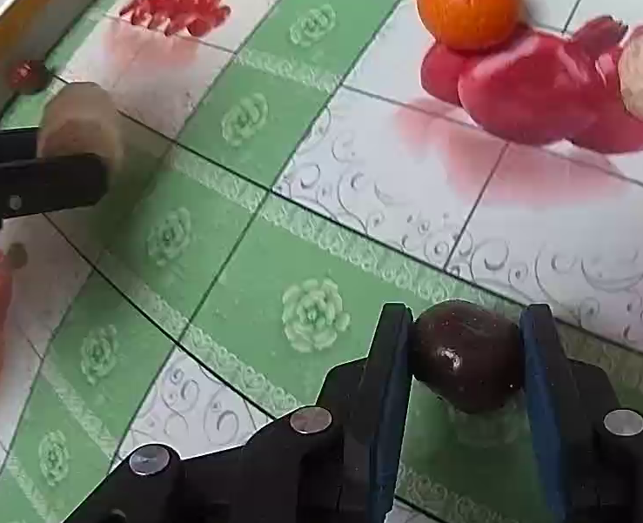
Between the point at (468, 137) and the point at (637, 454), the one that lies farther from the camera is the point at (468, 137).
Ranking the point at (224, 431) and the point at (97, 28) by depth, the farther comes out as the point at (97, 28).
Seen from the camera, the point at (434, 397) lies at a depth of 5.3 in.
From where the picture was taken, the point at (78, 346) is about 7.5 in away.
